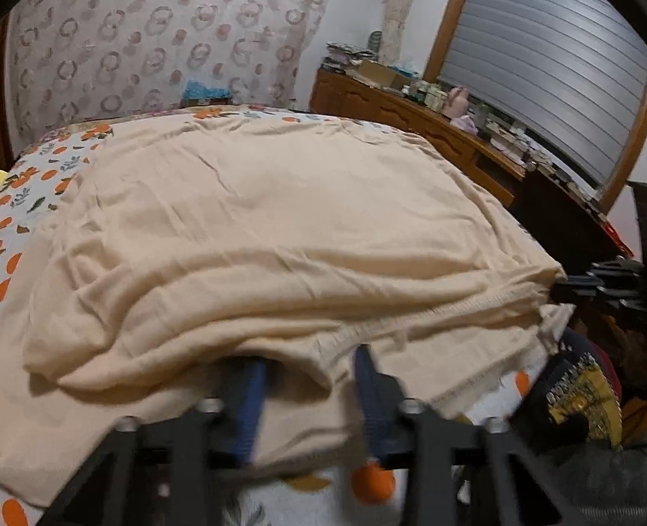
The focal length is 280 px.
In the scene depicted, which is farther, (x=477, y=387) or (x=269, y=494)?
(x=477, y=387)

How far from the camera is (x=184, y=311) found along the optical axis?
0.103 m

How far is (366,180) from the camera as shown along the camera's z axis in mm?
275

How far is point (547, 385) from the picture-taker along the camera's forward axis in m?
0.157

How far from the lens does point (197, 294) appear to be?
0.359ft

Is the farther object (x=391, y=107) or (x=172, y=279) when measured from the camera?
(x=391, y=107)

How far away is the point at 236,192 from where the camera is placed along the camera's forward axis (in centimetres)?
20.5

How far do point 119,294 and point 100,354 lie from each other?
2.8 cm

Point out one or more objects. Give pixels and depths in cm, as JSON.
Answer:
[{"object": "beige garment", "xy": [272, 233], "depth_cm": 17.4}, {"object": "wooden dresser", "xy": [433, 126], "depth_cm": 132.5}]

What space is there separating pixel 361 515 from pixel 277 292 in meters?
0.103

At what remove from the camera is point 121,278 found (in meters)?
0.105

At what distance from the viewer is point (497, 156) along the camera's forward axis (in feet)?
3.686

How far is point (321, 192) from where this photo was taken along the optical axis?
0.750ft

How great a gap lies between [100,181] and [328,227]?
186mm

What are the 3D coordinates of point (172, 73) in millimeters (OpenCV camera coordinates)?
(-995, -1309, 1417)

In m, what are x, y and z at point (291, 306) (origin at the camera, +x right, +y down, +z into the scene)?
(-0.014, 0.019, 0.123)

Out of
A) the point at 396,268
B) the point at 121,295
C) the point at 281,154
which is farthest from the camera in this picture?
the point at 281,154

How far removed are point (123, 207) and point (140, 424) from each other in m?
0.148
